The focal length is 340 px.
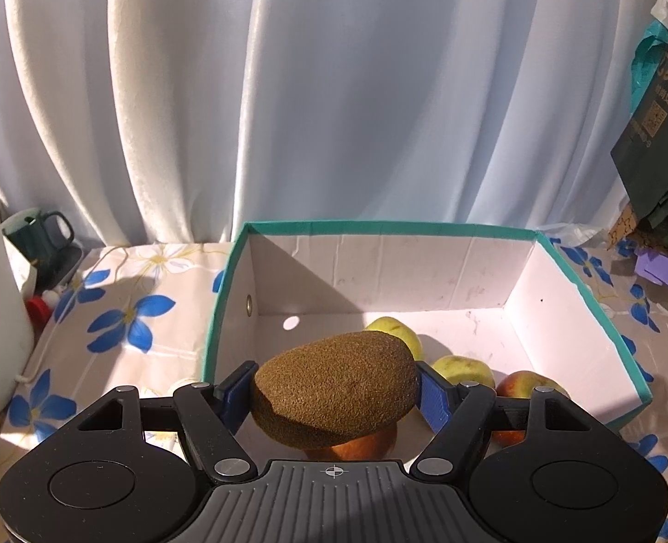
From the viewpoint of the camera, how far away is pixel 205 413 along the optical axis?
0.259 ft

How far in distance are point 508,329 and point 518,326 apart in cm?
1.2

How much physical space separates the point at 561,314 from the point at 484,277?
0.09 metres

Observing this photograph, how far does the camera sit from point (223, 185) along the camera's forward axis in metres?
0.39

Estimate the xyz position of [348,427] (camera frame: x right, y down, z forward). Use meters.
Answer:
(0.005, 0.054, 0.110)

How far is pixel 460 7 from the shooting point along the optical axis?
0.950ft

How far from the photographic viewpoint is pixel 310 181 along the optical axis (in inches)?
16.04

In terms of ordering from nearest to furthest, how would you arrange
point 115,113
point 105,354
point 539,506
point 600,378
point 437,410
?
point 539,506 → point 437,410 → point 600,378 → point 105,354 → point 115,113

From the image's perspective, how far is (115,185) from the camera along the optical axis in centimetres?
37.4

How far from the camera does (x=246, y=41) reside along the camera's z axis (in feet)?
0.92

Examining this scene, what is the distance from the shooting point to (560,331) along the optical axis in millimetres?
265

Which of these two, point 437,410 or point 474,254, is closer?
point 437,410

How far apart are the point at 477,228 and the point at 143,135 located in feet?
1.17

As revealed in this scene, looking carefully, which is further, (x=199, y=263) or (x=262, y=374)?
(x=199, y=263)

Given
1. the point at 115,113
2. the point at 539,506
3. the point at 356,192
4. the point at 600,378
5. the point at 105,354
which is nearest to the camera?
the point at 539,506

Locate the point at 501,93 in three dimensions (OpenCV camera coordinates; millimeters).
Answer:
(217, -233, 366)

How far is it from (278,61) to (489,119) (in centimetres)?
27.8

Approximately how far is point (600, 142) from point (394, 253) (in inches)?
16.99

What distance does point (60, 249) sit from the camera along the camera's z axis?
1.264ft

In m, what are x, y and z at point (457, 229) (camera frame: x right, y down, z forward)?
(0.112, -0.039, 0.297)

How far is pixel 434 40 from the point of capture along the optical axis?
318 mm

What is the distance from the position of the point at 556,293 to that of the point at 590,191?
1.164 ft

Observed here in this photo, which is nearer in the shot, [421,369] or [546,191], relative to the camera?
[421,369]
